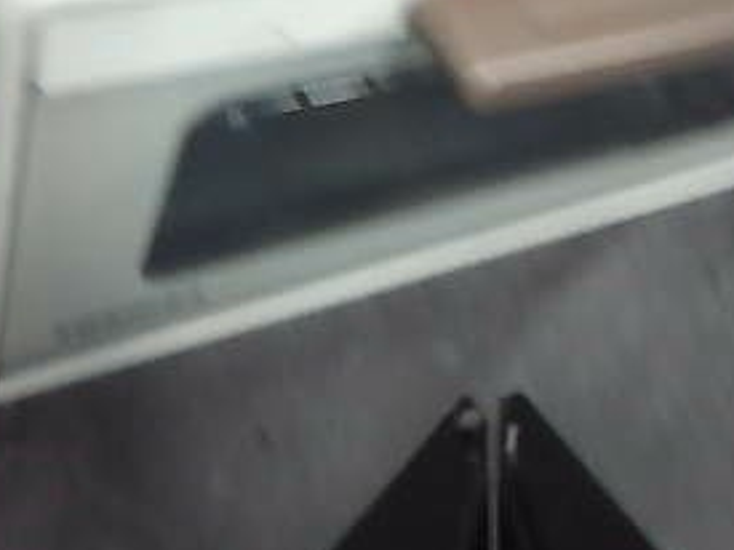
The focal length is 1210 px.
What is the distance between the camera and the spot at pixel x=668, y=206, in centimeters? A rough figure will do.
49 centimeters.
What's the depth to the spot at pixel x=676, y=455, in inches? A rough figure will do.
17 inches.
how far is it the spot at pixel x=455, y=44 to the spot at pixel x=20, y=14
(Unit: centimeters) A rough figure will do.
8 centimeters.
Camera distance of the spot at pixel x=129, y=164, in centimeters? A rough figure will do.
26 centimeters.
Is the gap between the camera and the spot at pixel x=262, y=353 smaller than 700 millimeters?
Yes.
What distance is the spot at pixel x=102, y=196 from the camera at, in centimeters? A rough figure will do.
27 centimeters.
